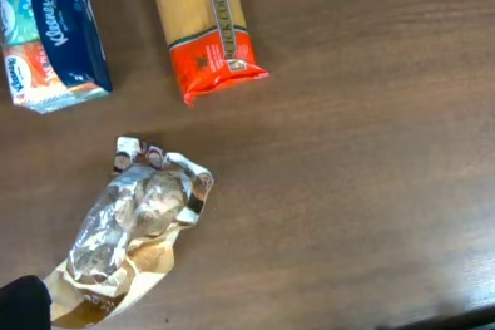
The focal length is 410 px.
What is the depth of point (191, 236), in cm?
41.5
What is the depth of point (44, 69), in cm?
35.8
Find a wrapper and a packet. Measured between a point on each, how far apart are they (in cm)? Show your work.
Wrapper: at (148, 205), depth ≈ 36.2 cm
Packet: at (209, 45), depth ≈ 39.4 cm
Difference in the image plane ≈ 15.8 cm
Depth difference = 39.4 - 36.2 = 3.2 cm
Total distance = sqrt(difference in the image plane^2 + depth difference^2) = sqrt(15.8^2 + 3.2^2) = 16.1 cm
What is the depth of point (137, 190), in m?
0.37
